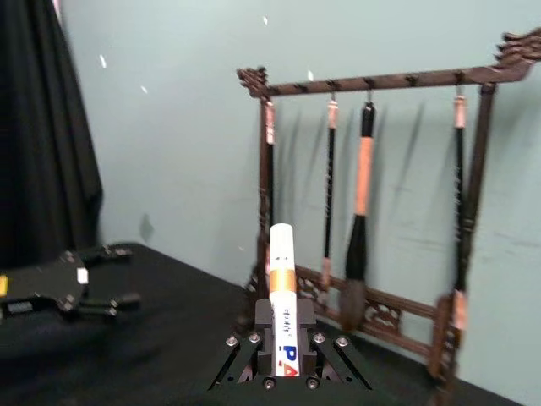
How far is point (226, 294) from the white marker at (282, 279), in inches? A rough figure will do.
The distance is about 18 in.
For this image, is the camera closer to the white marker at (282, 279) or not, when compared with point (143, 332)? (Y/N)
Y
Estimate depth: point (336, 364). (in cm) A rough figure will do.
Maybe 13 cm.
